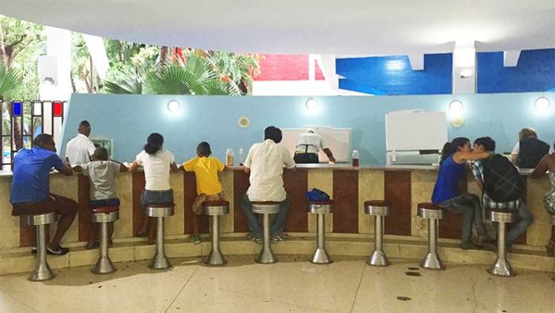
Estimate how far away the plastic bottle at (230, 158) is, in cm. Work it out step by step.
Edge pixels: (230, 148), (230, 166)
Actual size ≈ 26.2 cm
Size in pixels = 166 - 148 = 18 px
Focal length ≈ 570 px
Distance from the camera = focal length · actual size / size in pixels = 570 · 26.2 / 18 = 829.7 cm
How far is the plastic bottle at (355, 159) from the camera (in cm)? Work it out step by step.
Edge pixels: (354, 149), (355, 166)
Actual size ≈ 23.6 cm
Size in pixels = √((355 - 354)² + (166 - 149)²) = 17 px
Distance from the camera = focal length · actual size / size in pixels = 570 · 23.6 / 17 = 791.3 cm
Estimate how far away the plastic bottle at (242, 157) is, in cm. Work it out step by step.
Edge pixels: (241, 147), (242, 165)
Actual size ≈ 30.3 cm
Size in pixels = √((242 - 241)² + (165 - 147)²) = 18 px
Distance from the camera = focal length · actual size / size in pixels = 570 · 30.3 / 18 = 959.5 cm
